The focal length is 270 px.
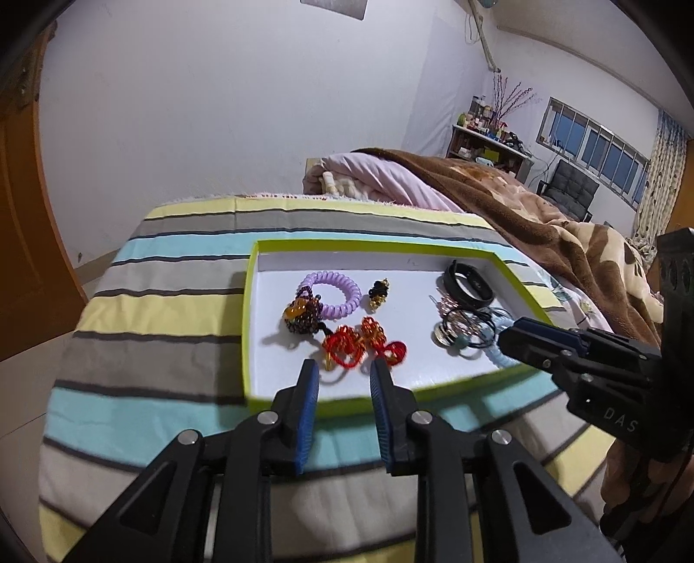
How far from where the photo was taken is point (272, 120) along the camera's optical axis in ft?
3.328

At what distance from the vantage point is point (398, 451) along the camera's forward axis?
68 mm

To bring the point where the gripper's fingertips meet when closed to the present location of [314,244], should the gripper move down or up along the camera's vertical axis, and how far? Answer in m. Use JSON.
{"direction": "up", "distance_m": 0.084}

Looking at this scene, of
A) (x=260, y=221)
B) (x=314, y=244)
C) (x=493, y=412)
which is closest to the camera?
(x=493, y=412)

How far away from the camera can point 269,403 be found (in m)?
0.124

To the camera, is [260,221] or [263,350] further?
[260,221]

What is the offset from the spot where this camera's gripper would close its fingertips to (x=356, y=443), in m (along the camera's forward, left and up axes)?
(0.013, -0.009, -0.053)

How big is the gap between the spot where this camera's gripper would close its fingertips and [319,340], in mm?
65

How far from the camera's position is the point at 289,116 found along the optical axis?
104.8 cm

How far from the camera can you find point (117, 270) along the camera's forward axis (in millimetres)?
206

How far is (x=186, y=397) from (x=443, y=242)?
0.347 m

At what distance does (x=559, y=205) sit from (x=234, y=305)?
2.484 meters

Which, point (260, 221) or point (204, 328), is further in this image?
point (260, 221)

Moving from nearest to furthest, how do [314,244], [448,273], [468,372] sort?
[468,372]
[314,244]
[448,273]

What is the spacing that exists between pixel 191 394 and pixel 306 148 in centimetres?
138.4

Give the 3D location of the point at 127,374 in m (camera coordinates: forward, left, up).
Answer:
(0.136, 0.150, -0.054)

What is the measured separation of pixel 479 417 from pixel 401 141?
192.4 cm

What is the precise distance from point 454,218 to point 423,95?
1.711m

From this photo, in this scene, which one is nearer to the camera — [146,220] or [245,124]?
[146,220]

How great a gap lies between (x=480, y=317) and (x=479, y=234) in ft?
0.760

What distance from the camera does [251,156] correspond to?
1.076 meters

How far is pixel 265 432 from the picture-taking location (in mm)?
71

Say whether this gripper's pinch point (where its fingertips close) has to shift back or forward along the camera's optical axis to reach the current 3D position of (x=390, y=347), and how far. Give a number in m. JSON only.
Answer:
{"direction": "forward", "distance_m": 0.049}

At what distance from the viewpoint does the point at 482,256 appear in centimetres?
29.3

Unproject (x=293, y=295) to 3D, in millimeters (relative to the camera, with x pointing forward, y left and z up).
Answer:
(225, 42, 2)

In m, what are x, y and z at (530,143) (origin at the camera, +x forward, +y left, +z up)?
(1.718, -1.756, 1.443)

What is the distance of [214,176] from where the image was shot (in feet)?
3.340
